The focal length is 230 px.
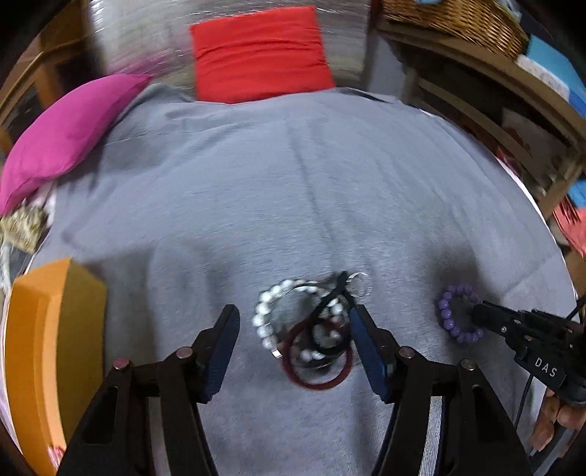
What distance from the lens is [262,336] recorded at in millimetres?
156

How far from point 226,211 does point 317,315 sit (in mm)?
141

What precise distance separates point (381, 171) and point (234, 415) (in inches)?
11.60

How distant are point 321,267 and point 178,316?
12.9 cm

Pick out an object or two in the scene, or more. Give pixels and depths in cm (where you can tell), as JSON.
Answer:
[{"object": "magenta pillow", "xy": [66, 135]}, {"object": "dark red ring-shaped bangle", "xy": [314, 381]}, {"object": "red cushion", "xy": [256, 55]}, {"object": "purple bracelet", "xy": [457, 311]}, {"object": "grey blanket", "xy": [293, 204], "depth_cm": 22.5}, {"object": "silvery ring", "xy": [357, 283]}]

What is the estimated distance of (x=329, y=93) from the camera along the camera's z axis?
450 millimetres

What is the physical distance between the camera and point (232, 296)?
6.90 inches

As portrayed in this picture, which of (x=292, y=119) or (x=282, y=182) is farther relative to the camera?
(x=292, y=119)

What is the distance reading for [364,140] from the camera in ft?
0.980

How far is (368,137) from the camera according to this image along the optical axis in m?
0.304

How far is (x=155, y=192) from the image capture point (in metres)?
0.259

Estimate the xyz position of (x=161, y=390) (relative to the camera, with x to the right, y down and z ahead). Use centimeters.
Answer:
(-4.2, 4.4, 5.3)

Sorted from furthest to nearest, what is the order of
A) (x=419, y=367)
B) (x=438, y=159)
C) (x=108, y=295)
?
(x=438, y=159) > (x=108, y=295) > (x=419, y=367)

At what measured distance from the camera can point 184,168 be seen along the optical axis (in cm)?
28.3

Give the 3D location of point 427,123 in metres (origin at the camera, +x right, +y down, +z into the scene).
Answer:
(0.285, -0.271, 0.355)

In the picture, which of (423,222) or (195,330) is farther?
(423,222)

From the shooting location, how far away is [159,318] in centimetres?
16.7

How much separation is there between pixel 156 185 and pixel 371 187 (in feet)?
0.926
